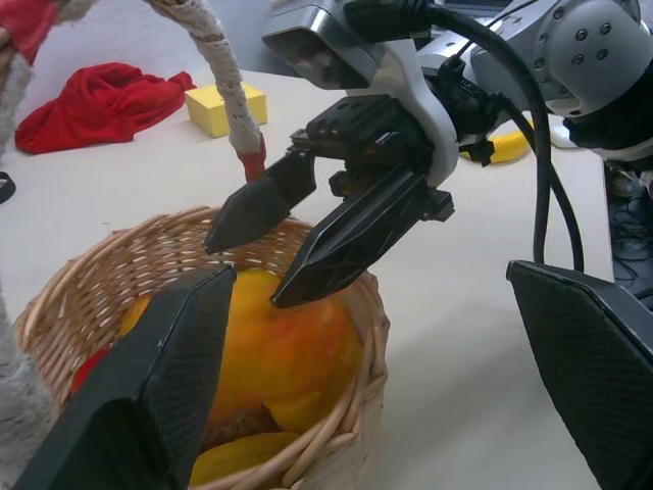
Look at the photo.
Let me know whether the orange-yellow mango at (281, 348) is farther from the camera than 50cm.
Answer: nope
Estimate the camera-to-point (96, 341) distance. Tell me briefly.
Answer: Approximately 26.2cm.
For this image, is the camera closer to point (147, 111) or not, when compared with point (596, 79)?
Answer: nope
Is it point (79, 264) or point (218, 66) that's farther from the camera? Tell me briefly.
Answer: It's point (79, 264).
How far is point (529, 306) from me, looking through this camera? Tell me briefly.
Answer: 9.3cm, roughly.
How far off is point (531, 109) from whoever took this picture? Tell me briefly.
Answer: The depth is 17.0cm.
